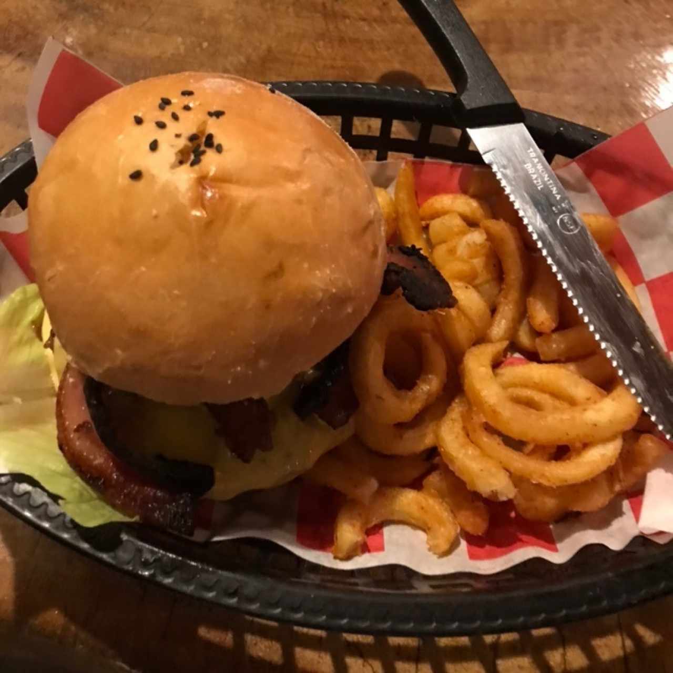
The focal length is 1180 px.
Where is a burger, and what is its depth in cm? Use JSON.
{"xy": [206, 288], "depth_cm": 30.5}
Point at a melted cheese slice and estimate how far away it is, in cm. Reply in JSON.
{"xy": [214, 449], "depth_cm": 35.6}
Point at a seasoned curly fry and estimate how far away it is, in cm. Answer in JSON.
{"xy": [537, 421], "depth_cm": 35.0}
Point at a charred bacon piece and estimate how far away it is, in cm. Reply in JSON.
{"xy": [112, 467], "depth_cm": 34.5}
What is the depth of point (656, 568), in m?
0.34
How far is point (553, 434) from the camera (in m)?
0.35
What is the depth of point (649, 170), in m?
0.40
